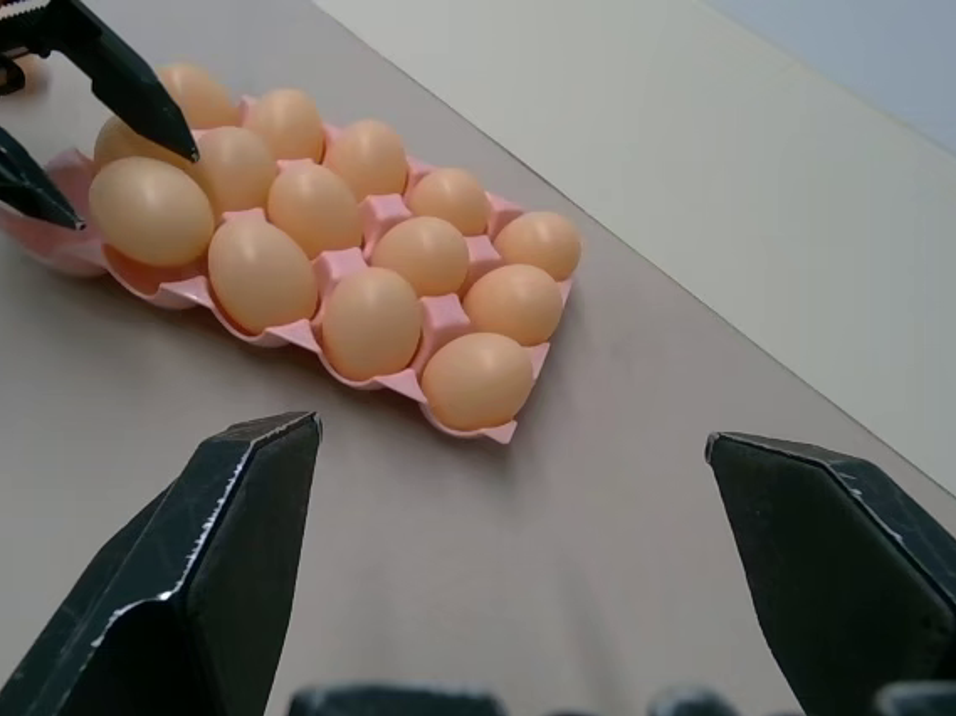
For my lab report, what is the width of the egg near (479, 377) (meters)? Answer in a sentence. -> It measures about 0.043m.
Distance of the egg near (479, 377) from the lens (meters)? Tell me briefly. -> About 0.256m from the camera.
